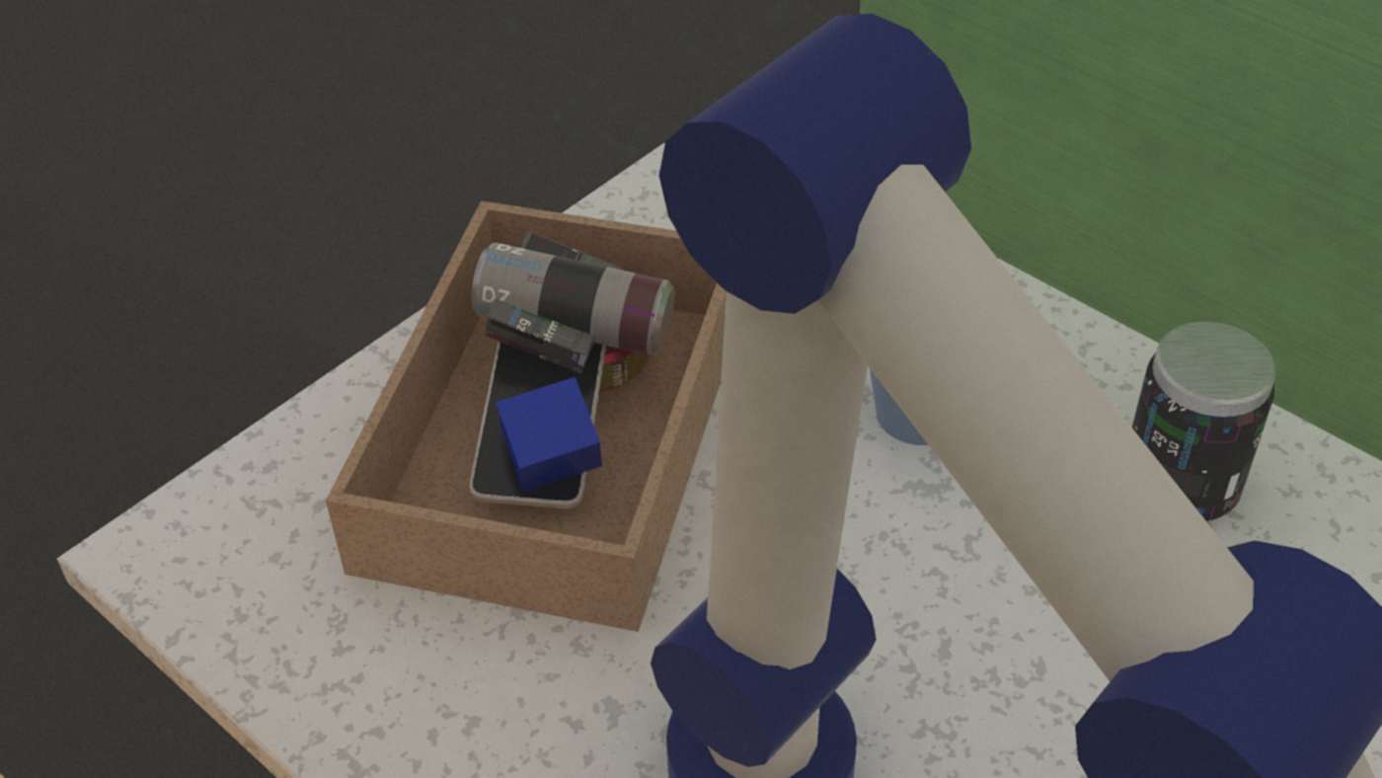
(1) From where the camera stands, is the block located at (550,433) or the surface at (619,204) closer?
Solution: block located at (550,433)
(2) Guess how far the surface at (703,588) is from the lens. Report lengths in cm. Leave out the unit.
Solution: 110.1
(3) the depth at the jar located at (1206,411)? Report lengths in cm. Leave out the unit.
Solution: 105.6
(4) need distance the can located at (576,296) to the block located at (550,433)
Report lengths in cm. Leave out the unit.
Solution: 10.6
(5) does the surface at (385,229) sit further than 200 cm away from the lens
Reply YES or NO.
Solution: YES
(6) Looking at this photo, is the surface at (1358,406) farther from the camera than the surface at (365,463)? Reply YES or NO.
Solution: YES
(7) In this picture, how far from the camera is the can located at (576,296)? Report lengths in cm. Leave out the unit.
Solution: 115.5
